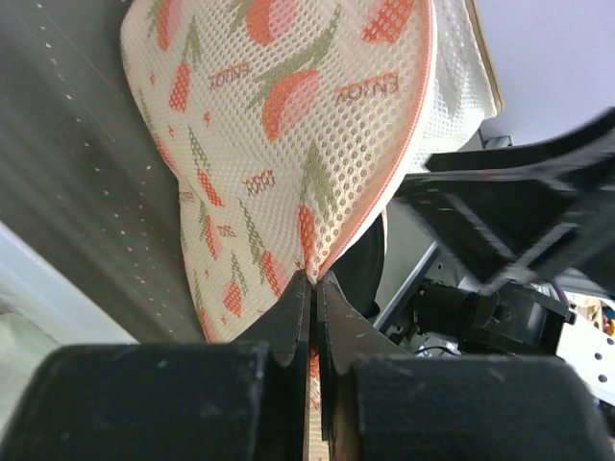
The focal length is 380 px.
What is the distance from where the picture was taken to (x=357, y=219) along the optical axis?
0.122 meters

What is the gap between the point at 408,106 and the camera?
0.116m

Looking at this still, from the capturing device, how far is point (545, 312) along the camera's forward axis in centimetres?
35.0

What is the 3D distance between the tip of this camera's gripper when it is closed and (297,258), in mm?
11

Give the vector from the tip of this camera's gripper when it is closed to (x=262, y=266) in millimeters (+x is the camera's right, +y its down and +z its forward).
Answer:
(-24, -3, 26)

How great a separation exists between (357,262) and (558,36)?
1.264ft

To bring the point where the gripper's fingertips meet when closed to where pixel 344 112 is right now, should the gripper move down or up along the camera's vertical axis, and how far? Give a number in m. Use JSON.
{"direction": "up", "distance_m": 0.059}

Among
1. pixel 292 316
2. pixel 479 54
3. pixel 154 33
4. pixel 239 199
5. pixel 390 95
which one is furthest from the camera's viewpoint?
pixel 479 54

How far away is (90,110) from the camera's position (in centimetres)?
22.7

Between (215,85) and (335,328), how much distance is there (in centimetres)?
13.3

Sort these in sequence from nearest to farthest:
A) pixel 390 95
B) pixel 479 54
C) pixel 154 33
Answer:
pixel 390 95 → pixel 154 33 → pixel 479 54

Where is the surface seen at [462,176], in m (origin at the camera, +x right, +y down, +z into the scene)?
(0.078, -0.029, 0.195)

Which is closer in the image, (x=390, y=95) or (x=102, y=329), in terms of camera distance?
(x=390, y=95)

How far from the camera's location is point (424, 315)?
0.434 metres

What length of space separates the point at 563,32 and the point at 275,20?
17.84 inches

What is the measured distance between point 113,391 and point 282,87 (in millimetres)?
134

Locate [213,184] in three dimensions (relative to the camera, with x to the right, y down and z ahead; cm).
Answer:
(-4.9, -2.3, 18.7)

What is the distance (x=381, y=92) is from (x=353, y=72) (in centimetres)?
1.4

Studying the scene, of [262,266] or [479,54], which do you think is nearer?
[262,266]

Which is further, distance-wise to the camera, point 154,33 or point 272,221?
point 154,33

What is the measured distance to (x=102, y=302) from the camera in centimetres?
24.1

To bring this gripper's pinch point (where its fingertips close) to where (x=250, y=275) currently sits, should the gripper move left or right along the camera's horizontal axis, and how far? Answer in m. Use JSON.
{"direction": "left", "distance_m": 0.032}

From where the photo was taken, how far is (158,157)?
0.255m

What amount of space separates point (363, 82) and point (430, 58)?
0.022 m

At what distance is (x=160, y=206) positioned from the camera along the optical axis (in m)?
0.260

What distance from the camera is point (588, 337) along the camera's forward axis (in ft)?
1.130

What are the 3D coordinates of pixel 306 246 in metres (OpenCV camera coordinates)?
(-0.002, 0.005, 0.131)
